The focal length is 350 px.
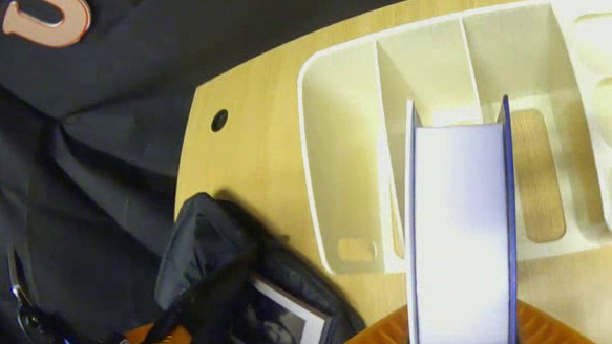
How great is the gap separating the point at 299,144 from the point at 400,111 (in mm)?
257

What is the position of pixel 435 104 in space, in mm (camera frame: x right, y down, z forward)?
(148, -91, 368)

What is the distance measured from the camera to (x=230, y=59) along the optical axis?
671 mm

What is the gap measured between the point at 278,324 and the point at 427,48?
434mm

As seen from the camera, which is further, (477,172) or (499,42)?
(499,42)

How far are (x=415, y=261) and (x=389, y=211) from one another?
1.014 ft

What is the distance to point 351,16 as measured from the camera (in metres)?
0.547

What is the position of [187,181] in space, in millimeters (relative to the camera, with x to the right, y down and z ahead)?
(-275, 25, 736)

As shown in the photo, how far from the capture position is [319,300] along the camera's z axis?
427 millimetres

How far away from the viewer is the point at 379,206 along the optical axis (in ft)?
1.347

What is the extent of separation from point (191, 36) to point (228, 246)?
0.414 m

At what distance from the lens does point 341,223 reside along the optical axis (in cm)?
34.6

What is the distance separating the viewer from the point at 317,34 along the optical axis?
1.949 ft

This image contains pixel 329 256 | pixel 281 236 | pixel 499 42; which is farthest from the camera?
pixel 281 236

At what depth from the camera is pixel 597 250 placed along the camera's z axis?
24.4cm

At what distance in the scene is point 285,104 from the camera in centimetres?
58.8

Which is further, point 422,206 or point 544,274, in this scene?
point 544,274
